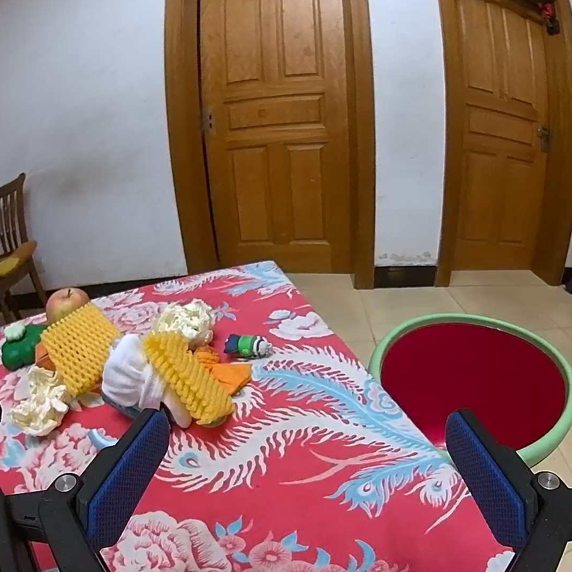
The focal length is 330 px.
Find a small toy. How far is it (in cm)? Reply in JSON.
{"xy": [248, 347], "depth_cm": 32.4}
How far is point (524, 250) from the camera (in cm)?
186.4
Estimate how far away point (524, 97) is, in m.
1.34
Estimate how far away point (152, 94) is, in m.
1.19
